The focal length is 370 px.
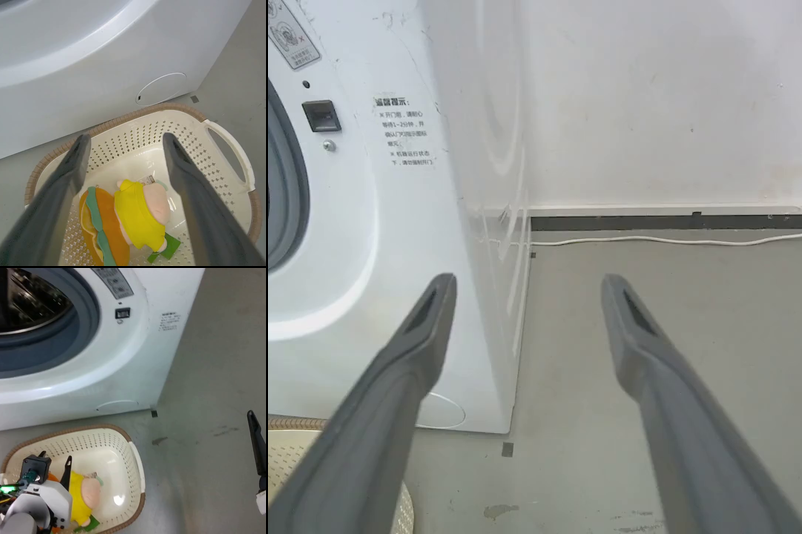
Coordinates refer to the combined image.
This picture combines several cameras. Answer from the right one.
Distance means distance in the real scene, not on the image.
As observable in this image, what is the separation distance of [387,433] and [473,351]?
13.33 inches

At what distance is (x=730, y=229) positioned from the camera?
2.885 feet

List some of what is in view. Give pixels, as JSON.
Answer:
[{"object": "white cable", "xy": [677, 240]}]

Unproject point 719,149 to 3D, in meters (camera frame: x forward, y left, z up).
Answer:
(0.772, -0.387, 0.249)

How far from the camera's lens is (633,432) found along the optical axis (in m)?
0.552

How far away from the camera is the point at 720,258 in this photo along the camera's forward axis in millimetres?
822

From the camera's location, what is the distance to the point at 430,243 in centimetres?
29.7

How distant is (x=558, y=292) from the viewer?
773 mm

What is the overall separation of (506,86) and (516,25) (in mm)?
229

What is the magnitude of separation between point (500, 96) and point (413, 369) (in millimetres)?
424

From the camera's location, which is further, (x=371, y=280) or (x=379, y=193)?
(x=371, y=280)

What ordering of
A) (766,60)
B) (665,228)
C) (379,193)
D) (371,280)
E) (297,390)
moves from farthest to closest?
1. (665,228)
2. (766,60)
3. (297,390)
4. (371,280)
5. (379,193)

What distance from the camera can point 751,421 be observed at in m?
0.555

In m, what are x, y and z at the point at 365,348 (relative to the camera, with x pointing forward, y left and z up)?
(0.405, 0.194, -0.094)

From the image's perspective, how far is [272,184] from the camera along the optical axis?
0.290m

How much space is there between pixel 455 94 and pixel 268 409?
1.927 ft

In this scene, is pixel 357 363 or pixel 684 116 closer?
pixel 357 363

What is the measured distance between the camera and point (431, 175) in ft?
0.839
